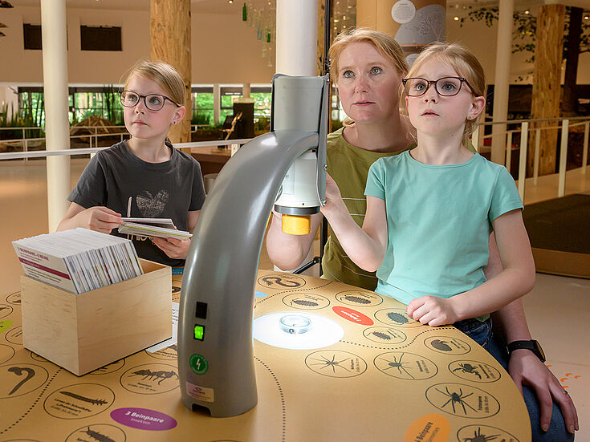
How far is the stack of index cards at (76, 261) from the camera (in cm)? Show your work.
Opposite edges: (23, 272), (133, 246)
True size ≈ 19.5 cm
Apparent size = √((133 - 23)² + (272 - 246)²) = 113 px
Focal length ≈ 600 px
Depth = focal length × true size / apparent size = 600 × 19.5 / 113 = 103.5 cm
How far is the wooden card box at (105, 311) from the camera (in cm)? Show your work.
Opposite edges: (21, 318), (171, 318)
True size ≈ 25.8 cm
Apparent size = 171 - 21 = 150 px
Depth = focal length × true size / apparent size = 600 × 25.8 / 150 = 103.2 cm
